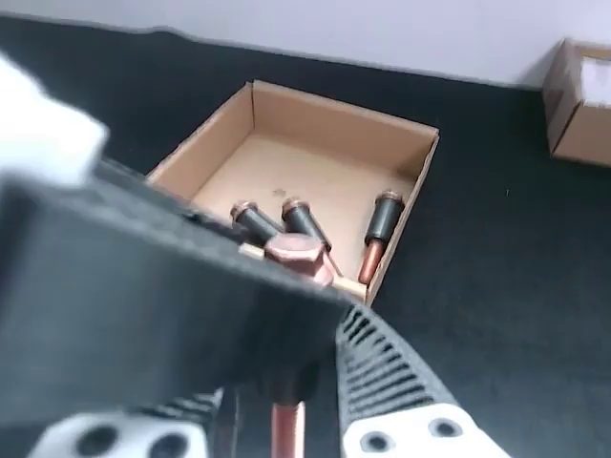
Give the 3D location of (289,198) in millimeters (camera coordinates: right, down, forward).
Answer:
(-8, -16, 296)

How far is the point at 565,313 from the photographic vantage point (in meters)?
0.259

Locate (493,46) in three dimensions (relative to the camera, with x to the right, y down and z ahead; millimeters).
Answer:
(180, -165, 409)

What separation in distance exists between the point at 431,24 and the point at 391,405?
0.408 metres

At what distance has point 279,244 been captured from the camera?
11.7 centimetres

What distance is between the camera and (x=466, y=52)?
0.420m

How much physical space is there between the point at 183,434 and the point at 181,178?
24.9cm

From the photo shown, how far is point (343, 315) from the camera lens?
11.2 cm

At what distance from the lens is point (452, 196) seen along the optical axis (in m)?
0.333

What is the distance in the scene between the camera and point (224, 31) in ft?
1.547

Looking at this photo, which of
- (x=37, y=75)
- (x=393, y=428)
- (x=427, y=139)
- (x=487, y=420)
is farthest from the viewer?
(x=37, y=75)

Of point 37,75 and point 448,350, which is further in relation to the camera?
point 37,75

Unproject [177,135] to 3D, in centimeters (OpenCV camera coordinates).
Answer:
(-10.7, -7.5, 37.4)

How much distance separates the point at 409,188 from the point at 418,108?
0.404 ft

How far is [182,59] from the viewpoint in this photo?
46.6 centimetres

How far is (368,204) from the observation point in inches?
12.57

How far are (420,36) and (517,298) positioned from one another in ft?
0.897

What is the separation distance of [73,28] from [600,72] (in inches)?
21.98

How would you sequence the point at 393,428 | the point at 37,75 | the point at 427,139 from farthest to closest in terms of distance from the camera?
the point at 37,75 → the point at 427,139 → the point at 393,428

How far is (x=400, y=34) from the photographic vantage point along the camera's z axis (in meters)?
0.424

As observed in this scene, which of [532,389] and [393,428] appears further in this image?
[532,389]

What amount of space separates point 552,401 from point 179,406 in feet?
0.709

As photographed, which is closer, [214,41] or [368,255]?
[368,255]
